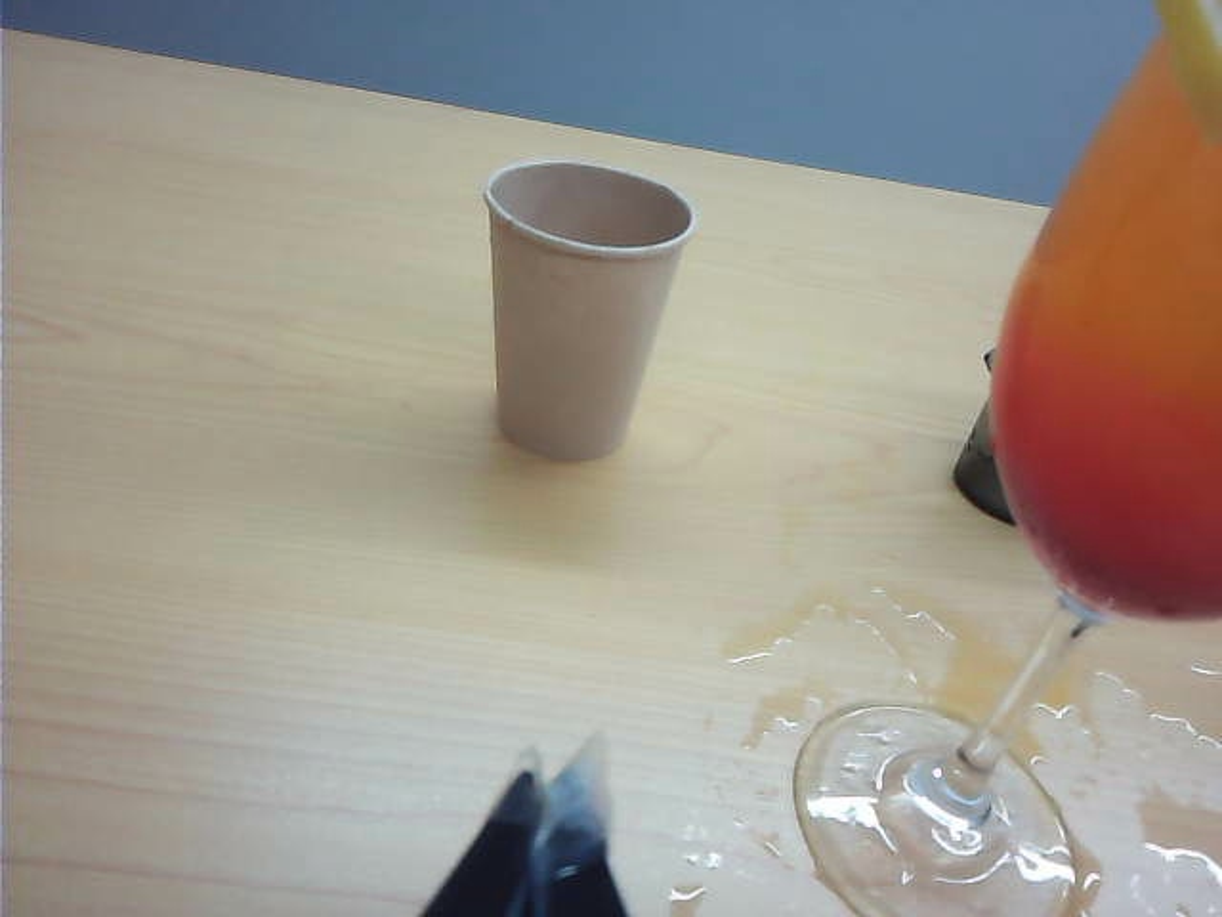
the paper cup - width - 6.0cm.
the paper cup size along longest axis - 10.9cm.
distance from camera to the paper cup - 28.6cm.
